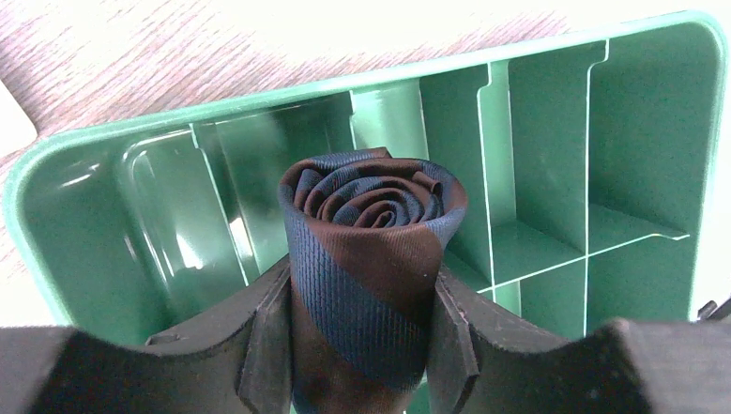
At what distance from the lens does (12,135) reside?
191mm

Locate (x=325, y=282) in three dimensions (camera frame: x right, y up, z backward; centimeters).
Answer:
(-1.0, -1.9, -10.2)

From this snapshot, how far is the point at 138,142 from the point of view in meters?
0.209

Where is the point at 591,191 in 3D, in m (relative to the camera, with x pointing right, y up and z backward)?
(0.157, 0.010, -0.279)

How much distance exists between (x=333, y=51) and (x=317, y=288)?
0.160m

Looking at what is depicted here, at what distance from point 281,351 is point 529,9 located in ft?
0.804

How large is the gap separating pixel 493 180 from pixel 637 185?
0.085m

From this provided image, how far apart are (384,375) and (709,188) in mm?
214

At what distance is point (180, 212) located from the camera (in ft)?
0.739

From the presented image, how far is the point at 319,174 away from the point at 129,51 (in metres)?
0.138

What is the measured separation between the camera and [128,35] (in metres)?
0.195

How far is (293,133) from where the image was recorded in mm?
229

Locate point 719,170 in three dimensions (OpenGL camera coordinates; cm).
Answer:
(28.9, 3.0, -32.8)

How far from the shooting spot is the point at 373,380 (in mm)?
110

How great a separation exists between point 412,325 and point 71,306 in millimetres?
127

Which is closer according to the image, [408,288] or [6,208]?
[408,288]

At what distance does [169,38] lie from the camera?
0.200 metres

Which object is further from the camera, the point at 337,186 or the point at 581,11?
the point at 581,11

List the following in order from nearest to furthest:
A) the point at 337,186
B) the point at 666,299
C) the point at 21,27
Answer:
1. the point at 337,186
2. the point at 21,27
3. the point at 666,299

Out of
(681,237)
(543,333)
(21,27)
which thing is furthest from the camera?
(681,237)

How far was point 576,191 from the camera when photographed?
22.1 centimetres

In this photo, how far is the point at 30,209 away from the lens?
0.449 feet

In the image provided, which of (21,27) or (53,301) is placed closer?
(53,301)
